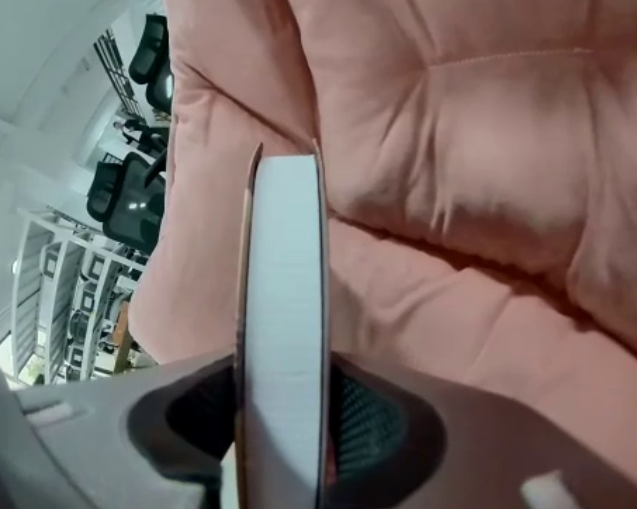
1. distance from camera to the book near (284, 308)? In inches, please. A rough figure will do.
Depth: 3 in.
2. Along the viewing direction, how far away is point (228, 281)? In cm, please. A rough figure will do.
That's 24 cm.
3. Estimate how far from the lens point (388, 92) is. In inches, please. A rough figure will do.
Its depth is about 5 in.
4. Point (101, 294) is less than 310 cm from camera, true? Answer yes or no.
yes
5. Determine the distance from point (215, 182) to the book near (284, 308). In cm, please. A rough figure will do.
About 20 cm apart.
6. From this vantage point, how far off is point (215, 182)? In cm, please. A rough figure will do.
Roughly 21 cm from the viewpoint.
